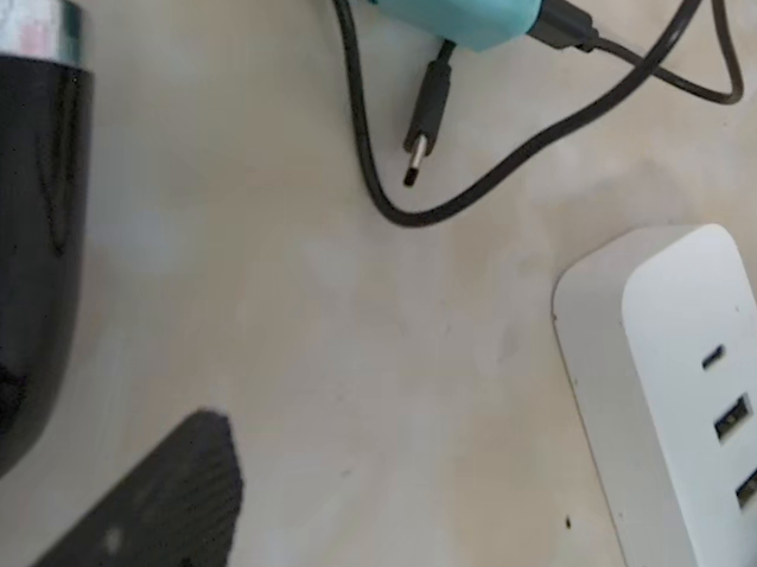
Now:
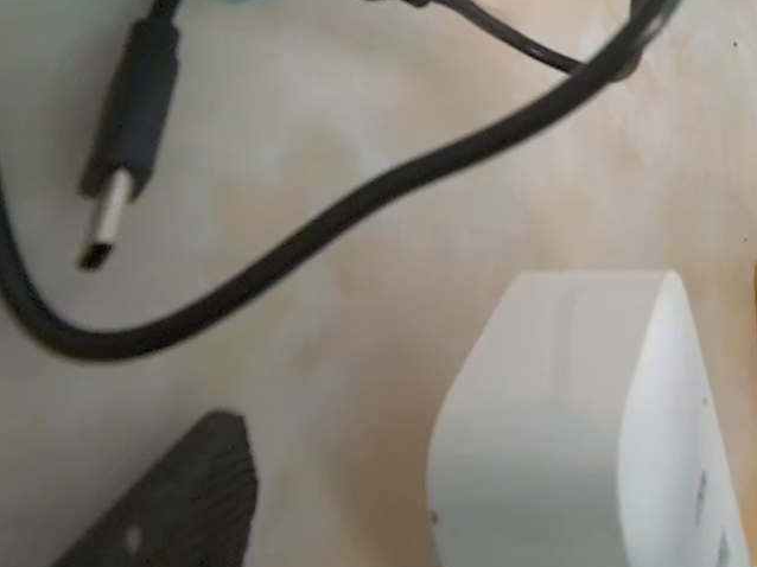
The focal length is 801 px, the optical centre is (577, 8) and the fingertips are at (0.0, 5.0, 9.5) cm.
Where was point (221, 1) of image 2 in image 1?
[472, 51]
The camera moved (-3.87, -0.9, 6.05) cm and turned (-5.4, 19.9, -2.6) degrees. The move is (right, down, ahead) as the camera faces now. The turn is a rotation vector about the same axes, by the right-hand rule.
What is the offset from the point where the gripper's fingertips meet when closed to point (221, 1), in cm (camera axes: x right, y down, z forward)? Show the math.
Same point in image 1: (472, 51)
Lens distortion: small
Corrected for the turn = (472, 51) rotated by (5.4, -19.9, 2.6) degrees = (162, -37)
Parallax in x = 162 - 221 = -59 px
Pixels from centre = 162 - 577 = -415 px
Depth = (focal length * move right - pixels from centre * move ahead) / parallax = (801 * (-3.87) - (-415) * 6.05) / (-59) = (-3099.87 - (-2510.75)) / (-59) = -589.12 / (-59) = 10.0 cm
Right of the camera = (x - centre x) * depth / focal length = (221 - 577) * 10.0 / 801 = -4.4 cm
Down from the camera = (y - centre y) * depth / focal length = (1 - 8) * 10.0 / 801 = -0.1 cm
From the fingertips = (right, down, depth) - fingertips = (-4.4, -0.1, 10.0) - (0.0, 5.0, 9.5) = (-4.4, -5.1, 0.5) cm
Between the fingers? no
